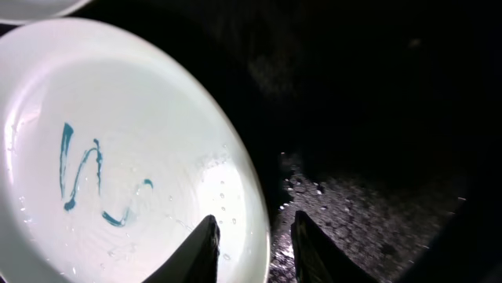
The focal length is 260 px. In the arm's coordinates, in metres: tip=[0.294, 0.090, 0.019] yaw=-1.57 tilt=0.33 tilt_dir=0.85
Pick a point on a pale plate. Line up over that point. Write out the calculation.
Pale plate: pixel (126, 162)
Going straight down, the gripper lands at: (260, 209)
Offset right in the picture ≈ -0.071 m
Offset up in the picture ≈ 0.016 m
Picture right, in the arm's axes = (cos(yaw), sin(yaw)) = (cos(-1.57), sin(-1.57)) = (0.001, -1.000)
Picture up, in the arm's axes = (-sin(yaw), cos(yaw)) = (1.000, 0.001)
Move = offset right × picture right + offset up × picture up = -0.071 × (0.001, -1.000) + 0.016 × (1.000, 0.001) = (0.016, 0.071) m
New position = tip + move = (0.294, 0.090) + (0.016, 0.071) = (0.310, 0.161) m
Distance to move = √(0.016² + 0.071²) = 0.073 m
Lined up to begin with (within 0.02 m)? 0.073 ≥ 0.02, so no
